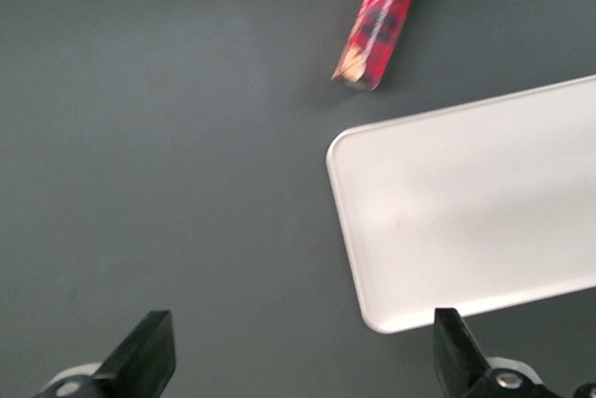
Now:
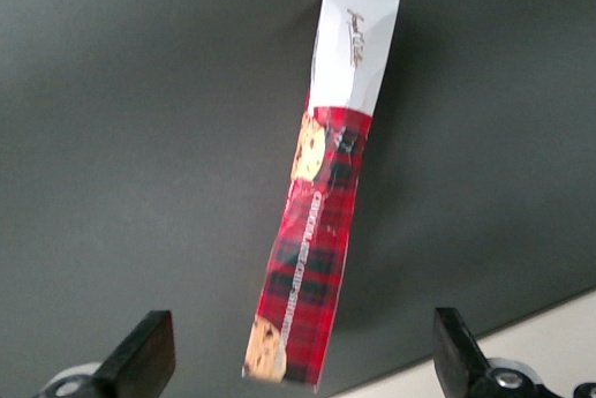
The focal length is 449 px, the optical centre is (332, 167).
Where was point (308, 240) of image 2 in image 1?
[387, 8]
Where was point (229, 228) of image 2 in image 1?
[326, 19]
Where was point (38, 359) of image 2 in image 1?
[203, 78]
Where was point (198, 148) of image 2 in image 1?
out of view
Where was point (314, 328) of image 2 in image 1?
[380, 56]
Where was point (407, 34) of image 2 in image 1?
out of view
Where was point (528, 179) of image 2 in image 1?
[504, 21]
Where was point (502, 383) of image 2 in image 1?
on the gripper
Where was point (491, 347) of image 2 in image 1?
[462, 114]
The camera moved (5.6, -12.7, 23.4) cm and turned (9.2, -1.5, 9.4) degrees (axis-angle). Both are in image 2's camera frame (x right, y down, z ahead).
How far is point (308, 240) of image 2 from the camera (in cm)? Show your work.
In image 1: (387, 8)
Lens distortion: small
Corrected for the turn = (387, 8) rotated by (-9.2, 1.5, -9.4) degrees = (376, 77)
Shift in y = 77 − 240 = -163 px
Pixels from centre = 77 − 167 = -90 px
Depth = (focal length × move down − pixels from centre × move ahead) ÷ shift = (449 × (-12.7) − (-90) × 23.4) ÷ (-163) = (-5702.3 − (-2106)) ÷ (-163) = -3596.3 ÷ (-163) = 22.1 cm
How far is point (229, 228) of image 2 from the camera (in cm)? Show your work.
In image 1: (326, 19)
Lens distortion: small
Corrected for the turn = (326, 19) rotated by (-9.2, 1.5, -9.4) degrees = (320, 97)
Shift in y = 97 − 228 = -131 px
Pixels from centre = 97 − 167 = -70 px
Depth = (focal length × move down − pixels from centre × move ahead) ÷ shift = (449 × (-12.7) − (-70) × 23.4) ÷ (-131) = (-5702.3 − (-1638)) ÷ (-131) = -4064.3 ÷ (-131) = 31.0 cm
